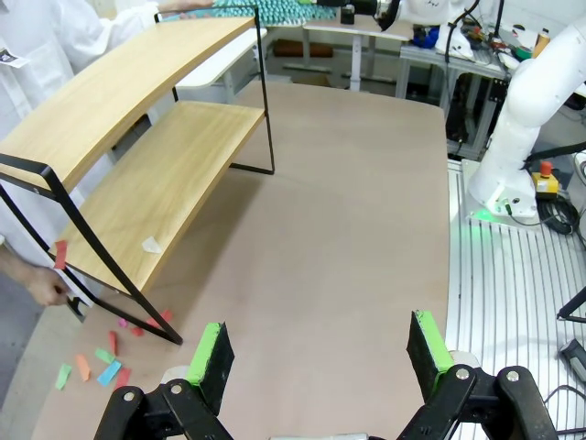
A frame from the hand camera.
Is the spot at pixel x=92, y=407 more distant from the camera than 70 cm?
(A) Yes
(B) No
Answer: B
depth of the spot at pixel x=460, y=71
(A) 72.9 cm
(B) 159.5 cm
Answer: B
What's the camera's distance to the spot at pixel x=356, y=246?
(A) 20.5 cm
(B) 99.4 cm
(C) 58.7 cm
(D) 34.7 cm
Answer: C
